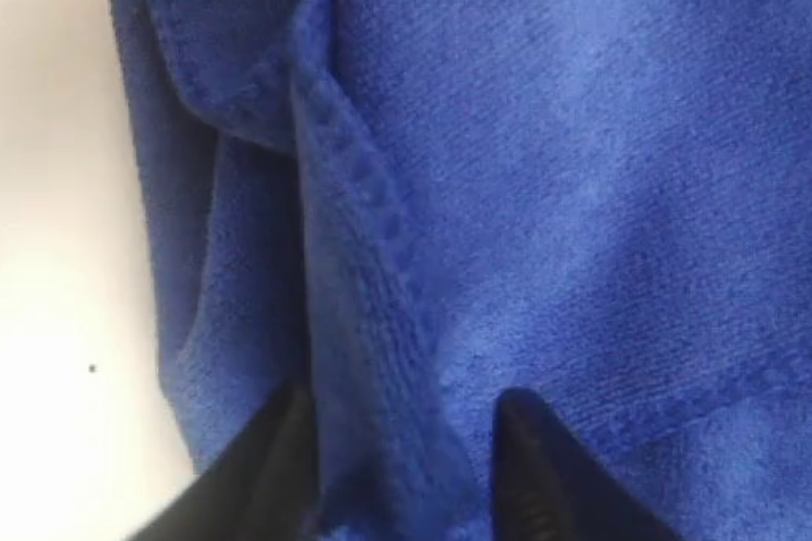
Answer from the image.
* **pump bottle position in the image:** Not in frame.
